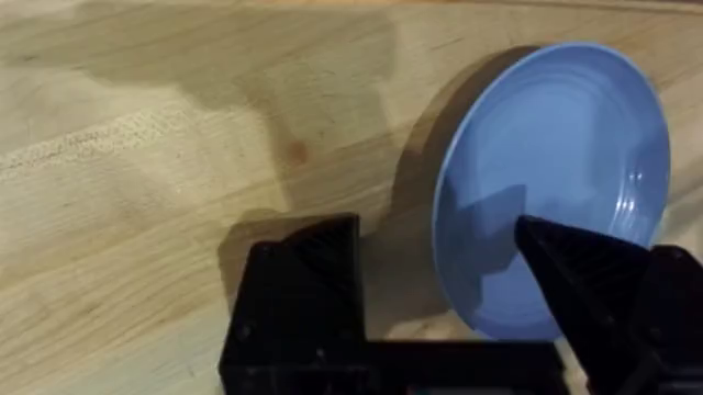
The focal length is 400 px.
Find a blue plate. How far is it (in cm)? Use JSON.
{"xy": [557, 157], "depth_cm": 24.8}
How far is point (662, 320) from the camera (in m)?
0.122
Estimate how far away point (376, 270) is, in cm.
22.0
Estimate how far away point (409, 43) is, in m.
0.203
